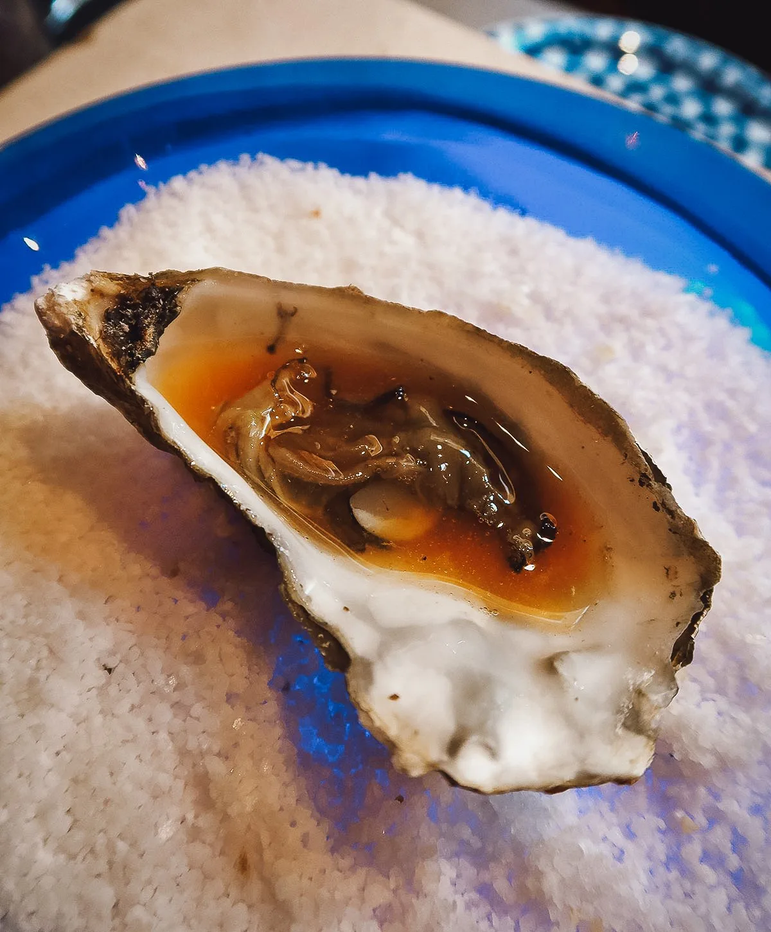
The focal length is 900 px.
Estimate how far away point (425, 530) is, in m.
0.12
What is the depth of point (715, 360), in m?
0.15
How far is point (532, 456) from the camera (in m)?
0.12
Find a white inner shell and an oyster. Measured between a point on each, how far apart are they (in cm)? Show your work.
White inner shell: pixel (444, 627), depth ~ 10.8 cm
Oyster: pixel (423, 510), depth ~ 11.8 cm
Difference across the image ~ 1.4 cm
Depth difference = 11.8 - 10.8 = 1.0 cm
Total distance = sqrt(difference across the image**2 + depth difference**2) = sqrt(1.4**2 + 1.0**2) = 1.7 cm
